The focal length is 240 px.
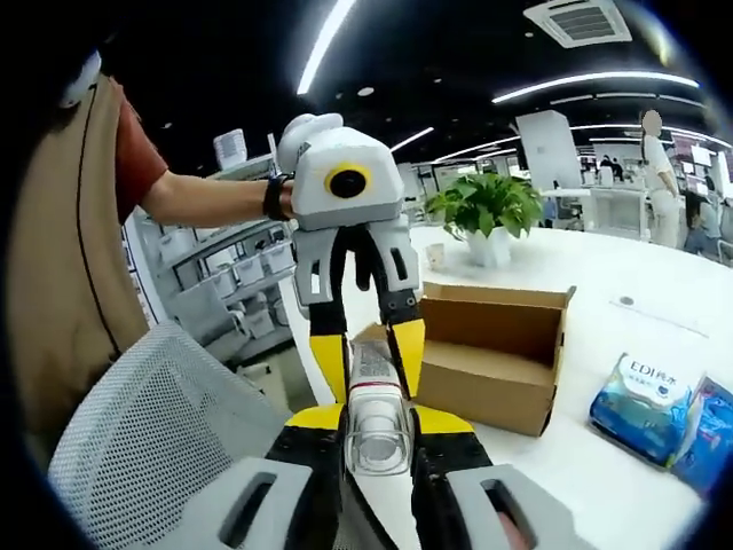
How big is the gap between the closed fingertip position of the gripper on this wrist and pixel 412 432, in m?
0.043

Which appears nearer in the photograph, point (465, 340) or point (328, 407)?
point (328, 407)

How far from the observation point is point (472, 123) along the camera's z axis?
414.2 centimetres

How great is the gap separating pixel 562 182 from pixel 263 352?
19.330 feet

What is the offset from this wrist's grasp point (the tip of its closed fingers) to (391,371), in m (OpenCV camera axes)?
(-0.004, -0.010, 0.010)

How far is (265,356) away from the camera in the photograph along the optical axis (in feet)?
7.511

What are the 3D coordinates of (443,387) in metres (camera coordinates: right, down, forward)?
(0.078, 0.111, 0.268)

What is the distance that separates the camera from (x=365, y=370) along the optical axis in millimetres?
138

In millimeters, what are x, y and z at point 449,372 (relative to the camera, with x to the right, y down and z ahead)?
(78, 86, 251)

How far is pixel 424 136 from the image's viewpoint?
4.615 metres

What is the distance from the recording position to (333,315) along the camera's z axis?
0.500 ft

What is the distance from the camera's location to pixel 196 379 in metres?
0.182

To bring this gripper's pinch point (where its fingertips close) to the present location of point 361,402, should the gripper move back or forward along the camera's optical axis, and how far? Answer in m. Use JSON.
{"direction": "back", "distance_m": 0.023}

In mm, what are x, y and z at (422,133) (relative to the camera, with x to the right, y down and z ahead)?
(935, -3506, 4348)

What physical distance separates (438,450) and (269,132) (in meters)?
4.080

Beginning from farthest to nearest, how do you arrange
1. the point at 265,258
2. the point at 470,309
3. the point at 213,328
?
the point at 265,258, the point at 213,328, the point at 470,309

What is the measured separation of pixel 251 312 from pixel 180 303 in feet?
2.955

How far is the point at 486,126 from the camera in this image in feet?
14.019

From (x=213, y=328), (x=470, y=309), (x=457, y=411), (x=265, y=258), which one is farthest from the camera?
(x=265, y=258)

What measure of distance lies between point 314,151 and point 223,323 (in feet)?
7.010

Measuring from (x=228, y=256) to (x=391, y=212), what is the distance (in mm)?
3707

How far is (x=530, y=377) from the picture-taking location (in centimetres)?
28.6

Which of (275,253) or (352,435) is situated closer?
(352,435)

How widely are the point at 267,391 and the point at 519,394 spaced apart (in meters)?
1.986

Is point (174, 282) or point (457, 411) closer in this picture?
point (457, 411)

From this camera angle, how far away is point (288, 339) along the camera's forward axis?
2.496m

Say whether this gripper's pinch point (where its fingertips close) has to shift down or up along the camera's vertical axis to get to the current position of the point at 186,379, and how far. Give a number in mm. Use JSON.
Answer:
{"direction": "down", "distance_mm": 26}
